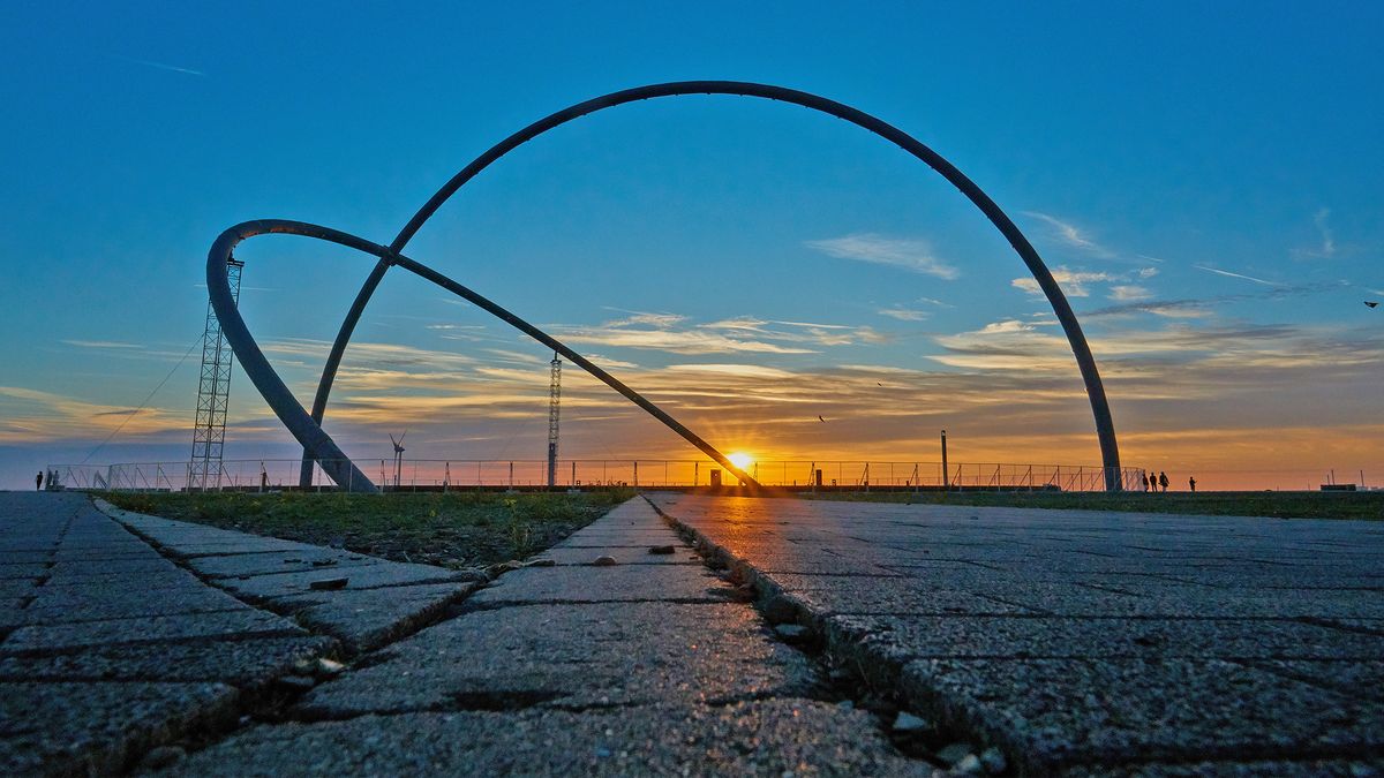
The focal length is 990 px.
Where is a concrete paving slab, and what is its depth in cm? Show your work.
Pixel: (566, 743)
Edges: (173, 771), (926, 765)
Size in the image = √((926 - 173)² + (771 - 765)²) = 753 px
Actual size ≈ 30.0 cm
Distance = focal length × actual size / size in the image = 990 × 30.0 / 753 = 39.4 cm
